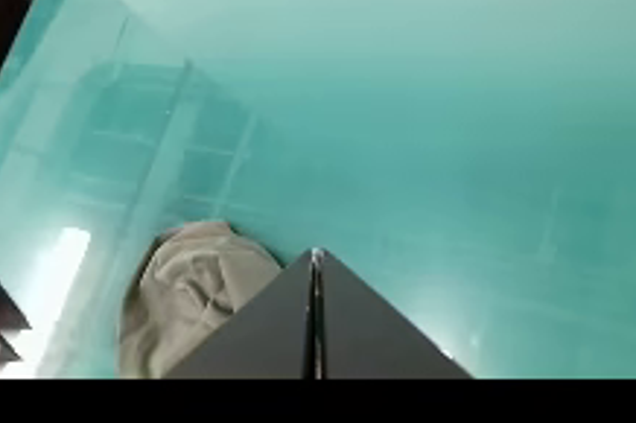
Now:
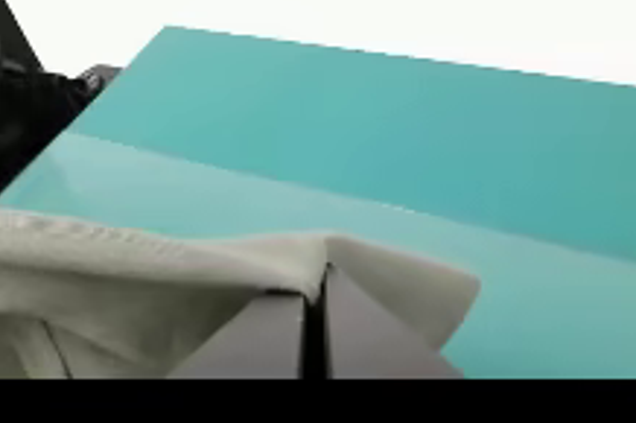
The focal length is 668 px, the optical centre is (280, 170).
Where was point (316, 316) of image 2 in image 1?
on the gripper
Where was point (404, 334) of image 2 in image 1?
on the gripper
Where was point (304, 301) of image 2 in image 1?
on the gripper
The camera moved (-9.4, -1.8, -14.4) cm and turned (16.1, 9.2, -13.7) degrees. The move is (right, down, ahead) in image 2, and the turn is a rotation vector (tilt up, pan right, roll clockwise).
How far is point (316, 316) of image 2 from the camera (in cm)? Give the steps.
Match in image 1: it moves with the camera, so can't triangulate
Depth ≈ 14.5 cm
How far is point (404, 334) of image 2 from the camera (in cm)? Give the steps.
Match in image 1: it moves with the camera, so can't triangulate
Depth ≈ 12.0 cm
